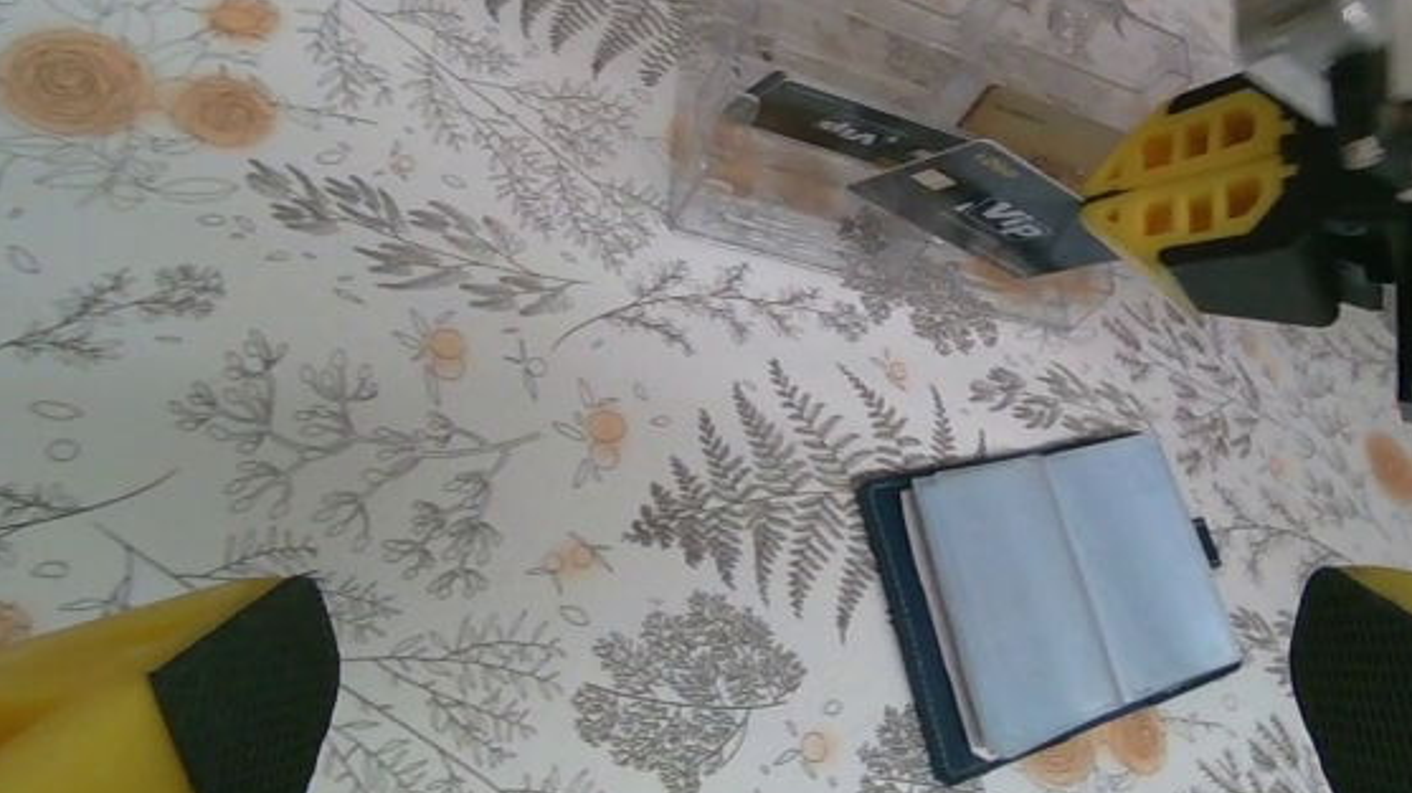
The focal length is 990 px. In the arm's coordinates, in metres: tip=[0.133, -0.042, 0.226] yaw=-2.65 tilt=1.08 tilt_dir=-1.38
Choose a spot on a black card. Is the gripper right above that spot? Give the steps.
Black card: pixel (787, 105)
Where the gripper would land: (406, 770)
Gap right in the image: about 0.081 m
Gap up in the image: about 0.210 m
Image right, in the arm's axes = (cos(yaw), sin(yaw)) = (cos(-2.65), sin(-2.65)) = (-0.882, -0.472)
Image up, in the arm's axes = (-sin(yaw), cos(yaw)) = (0.472, -0.882)
Move = gap right * image right + gap up * image up = 0.081 * (-0.882, -0.472) + 0.210 * (0.472, -0.882) = (0.028, -0.223) m
Target = tip + move = (0.133, -0.042) + (0.028, -0.223) = (0.161, -0.265) m
Length of the move = sqrt(0.028^2 + (-0.223)^2) = 0.225 m
Lined up (within 0.02 m)? 0.225 >= 0.02, so no
